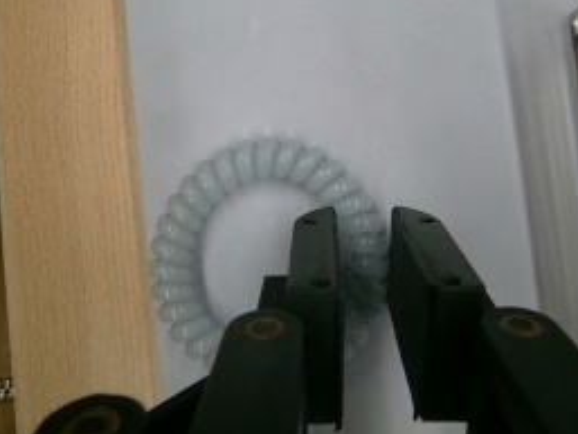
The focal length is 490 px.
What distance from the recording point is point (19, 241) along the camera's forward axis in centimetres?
13.8

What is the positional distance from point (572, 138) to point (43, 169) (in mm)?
136

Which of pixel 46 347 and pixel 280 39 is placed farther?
pixel 46 347

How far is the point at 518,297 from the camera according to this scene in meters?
0.108

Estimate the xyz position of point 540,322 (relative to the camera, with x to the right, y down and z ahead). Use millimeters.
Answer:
(35, 14, 65)

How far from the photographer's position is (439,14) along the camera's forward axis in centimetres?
11.1

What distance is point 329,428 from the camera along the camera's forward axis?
0.111 m

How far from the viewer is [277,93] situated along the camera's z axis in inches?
4.48

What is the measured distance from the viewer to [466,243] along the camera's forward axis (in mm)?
109

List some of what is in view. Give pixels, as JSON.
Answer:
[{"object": "coiled ring", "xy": [187, 282]}]

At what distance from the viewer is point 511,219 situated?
108 mm

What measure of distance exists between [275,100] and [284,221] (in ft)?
0.094

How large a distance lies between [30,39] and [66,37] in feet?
0.033

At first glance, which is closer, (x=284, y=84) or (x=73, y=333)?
(x=284, y=84)

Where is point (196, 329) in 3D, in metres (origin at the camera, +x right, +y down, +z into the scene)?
(-0.019, 0.023, 0.102)

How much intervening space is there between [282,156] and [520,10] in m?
0.066

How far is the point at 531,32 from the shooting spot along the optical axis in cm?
11.0
